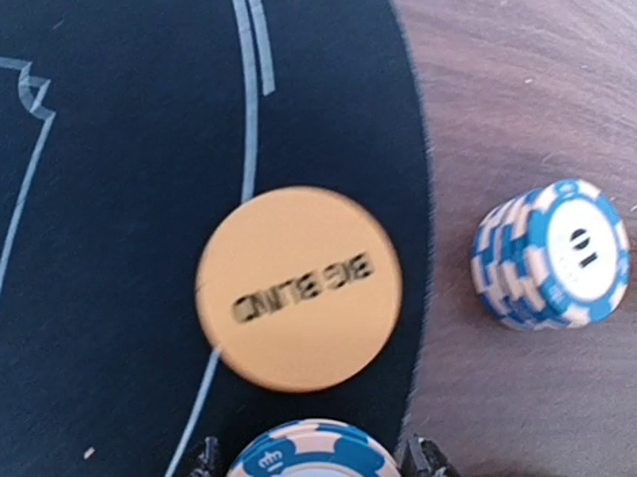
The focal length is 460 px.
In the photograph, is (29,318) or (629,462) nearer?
(29,318)

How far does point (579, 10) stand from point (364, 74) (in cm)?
12.8

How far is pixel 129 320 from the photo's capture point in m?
0.10

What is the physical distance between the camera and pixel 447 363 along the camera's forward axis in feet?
0.39

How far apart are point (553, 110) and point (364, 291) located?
10.3 cm

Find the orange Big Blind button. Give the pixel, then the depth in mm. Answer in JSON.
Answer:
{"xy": [301, 288], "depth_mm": 108}

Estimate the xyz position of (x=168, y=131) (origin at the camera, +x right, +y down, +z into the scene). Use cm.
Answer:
(-3.9, -2.8, 11.3)

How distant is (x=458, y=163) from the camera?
0.440 feet

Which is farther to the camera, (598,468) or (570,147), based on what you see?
(570,147)

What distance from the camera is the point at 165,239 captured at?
10.7 centimetres

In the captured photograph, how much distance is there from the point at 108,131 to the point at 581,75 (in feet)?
0.57

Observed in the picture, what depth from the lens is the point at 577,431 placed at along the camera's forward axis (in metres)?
0.13

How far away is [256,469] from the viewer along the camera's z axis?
81 millimetres

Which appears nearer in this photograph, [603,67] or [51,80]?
[51,80]

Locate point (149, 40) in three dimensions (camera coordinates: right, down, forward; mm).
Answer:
(-48, -56, 116)

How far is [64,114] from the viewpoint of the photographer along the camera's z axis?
4.19 inches

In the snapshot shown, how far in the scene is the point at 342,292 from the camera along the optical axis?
0.361 ft

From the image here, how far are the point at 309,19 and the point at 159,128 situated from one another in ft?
0.19
